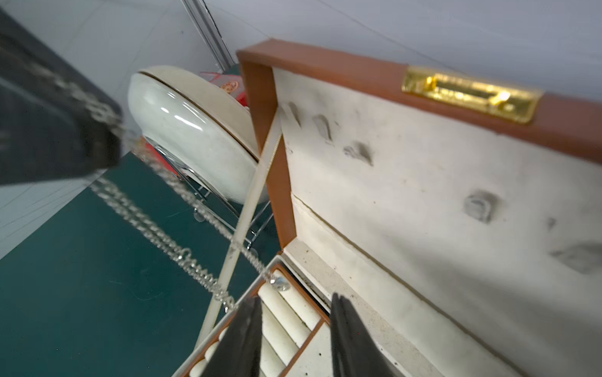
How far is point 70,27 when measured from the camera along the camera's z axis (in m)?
0.432

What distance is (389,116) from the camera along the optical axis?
105 millimetres

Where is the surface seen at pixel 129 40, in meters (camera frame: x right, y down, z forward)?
(-0.359, -0.288, 0.501)

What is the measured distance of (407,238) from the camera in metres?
0.139

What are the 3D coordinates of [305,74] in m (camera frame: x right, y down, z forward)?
(0.002, -0.047, 0.109)

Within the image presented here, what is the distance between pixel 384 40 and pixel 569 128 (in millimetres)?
313

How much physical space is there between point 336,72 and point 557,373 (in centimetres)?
14.5

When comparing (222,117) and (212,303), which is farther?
(212,303)

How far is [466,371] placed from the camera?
0.518 feet

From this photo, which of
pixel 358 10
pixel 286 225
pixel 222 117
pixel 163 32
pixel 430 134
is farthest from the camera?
pixel 163 32

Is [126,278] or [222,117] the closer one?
[222,117]

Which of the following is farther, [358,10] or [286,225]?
[358,10]

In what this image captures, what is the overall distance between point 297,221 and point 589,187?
0.185 meters

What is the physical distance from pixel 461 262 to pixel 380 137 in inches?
2.48

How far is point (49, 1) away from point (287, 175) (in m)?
0.547

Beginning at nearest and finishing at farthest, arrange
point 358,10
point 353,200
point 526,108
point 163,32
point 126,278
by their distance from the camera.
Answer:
point 526,108, point 353,200, point 358,10, point 126,278, point 163,32

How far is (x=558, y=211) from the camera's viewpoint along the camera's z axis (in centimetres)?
8.1

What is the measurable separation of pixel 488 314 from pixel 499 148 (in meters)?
0.082

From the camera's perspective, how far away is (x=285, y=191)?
0.708 feet

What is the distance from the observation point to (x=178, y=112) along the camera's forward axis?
197mm

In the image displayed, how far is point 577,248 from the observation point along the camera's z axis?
0.274ft

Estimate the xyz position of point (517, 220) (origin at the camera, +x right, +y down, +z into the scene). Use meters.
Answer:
(0.073, 0.010, 0.092)

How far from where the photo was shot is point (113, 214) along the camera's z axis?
0.451 metres
